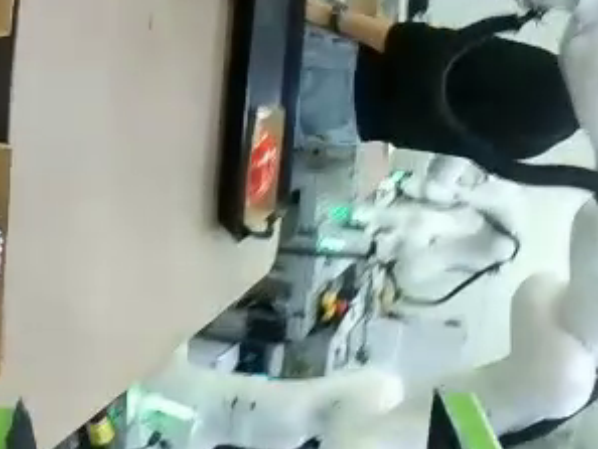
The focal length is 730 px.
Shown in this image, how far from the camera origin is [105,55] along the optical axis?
55.6 centimetres

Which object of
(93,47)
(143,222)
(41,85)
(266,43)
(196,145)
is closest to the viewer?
(41,85)

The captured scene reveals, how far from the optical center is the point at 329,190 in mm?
2935

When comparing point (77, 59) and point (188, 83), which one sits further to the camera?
point (188, 83)

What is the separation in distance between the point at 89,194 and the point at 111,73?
10.1cm

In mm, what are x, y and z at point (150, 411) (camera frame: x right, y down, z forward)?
(-223, 288, 1074)

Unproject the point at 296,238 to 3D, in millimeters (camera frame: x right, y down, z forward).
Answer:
(-7, 54, 2747)

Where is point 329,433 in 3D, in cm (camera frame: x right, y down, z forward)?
(4.7, 30.6, 103.6)

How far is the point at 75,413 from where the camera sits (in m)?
0.580

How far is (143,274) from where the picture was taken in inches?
27.26

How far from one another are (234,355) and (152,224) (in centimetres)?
198.6

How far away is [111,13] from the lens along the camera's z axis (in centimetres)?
55.6

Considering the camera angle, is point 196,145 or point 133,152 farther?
point 196,145

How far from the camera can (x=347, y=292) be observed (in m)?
3.066

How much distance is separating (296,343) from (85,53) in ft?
8.125

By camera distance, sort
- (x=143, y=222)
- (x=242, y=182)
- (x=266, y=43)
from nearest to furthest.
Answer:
(x=143, y=222) < (x=242, y=182) < (x=266, y=43)

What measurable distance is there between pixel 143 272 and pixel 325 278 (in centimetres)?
215.1

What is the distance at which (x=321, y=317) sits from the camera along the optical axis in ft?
9.570

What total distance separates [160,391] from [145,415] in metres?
0.046

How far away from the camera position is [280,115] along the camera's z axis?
99.9 cm

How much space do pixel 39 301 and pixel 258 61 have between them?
0.540m

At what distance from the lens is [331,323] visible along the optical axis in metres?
2.996

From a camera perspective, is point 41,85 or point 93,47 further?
point 93,47
